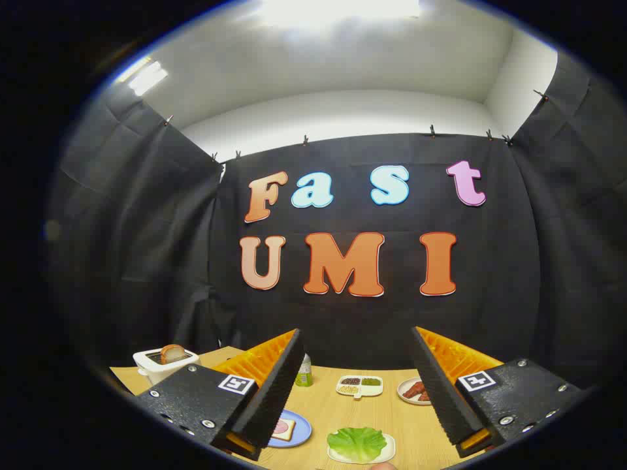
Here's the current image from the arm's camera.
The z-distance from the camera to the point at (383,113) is 143.6 cm.
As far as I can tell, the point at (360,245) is 92.1 cm from the camera.
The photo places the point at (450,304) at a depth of 71.6 cm.
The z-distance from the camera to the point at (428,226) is 84.8 cm.
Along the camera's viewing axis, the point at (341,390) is 52.6 cm out.
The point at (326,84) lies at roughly 169.2 cm from the camera.
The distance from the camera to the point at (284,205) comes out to 116.0 cm.
